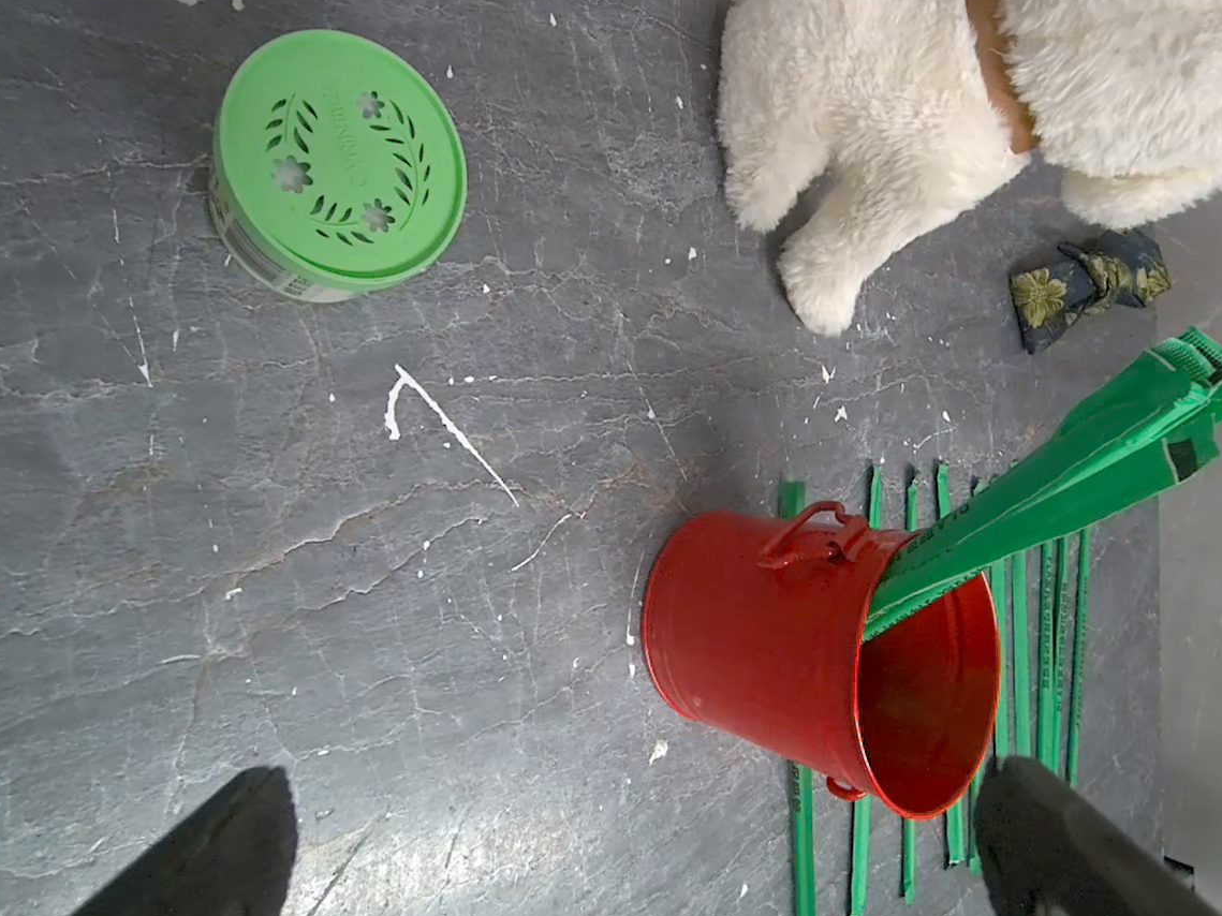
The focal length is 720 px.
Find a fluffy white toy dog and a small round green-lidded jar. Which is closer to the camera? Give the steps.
Fluffy white toy dog: at (1130, 38), depth ≈ 25.5 cm
Small round green-lidded jar: at (336, 145), depth ≈ 20.2 cm
Comparison: 20.2 < 25.5
Closer to the camera: small round green-lidded jar
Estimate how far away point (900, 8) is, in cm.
29.6
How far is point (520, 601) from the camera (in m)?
0.283
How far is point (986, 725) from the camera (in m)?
0.275
